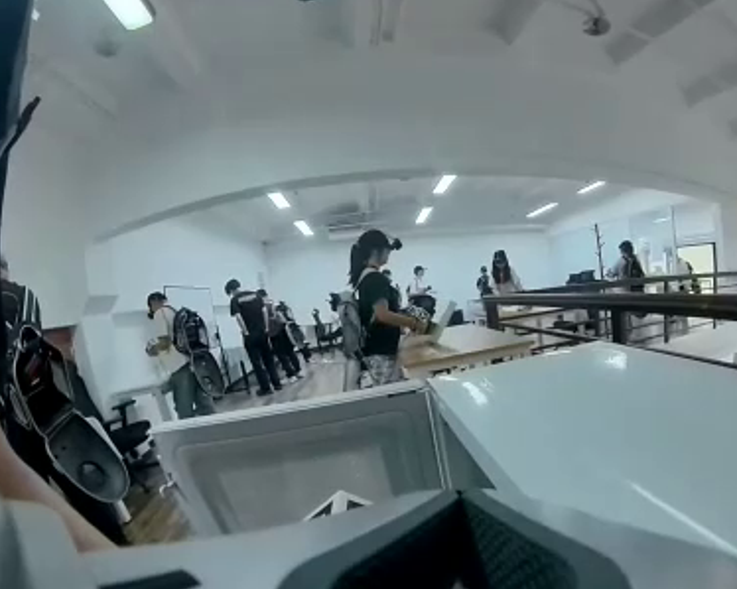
| pixel [497, 471] distance from viewpoint | 14.5 cm |
| farther-by pixel [450, 199] vs pixel [676, 438] | 481.6 cm |
| range to pixel [458, 459] | 30.1 cm |
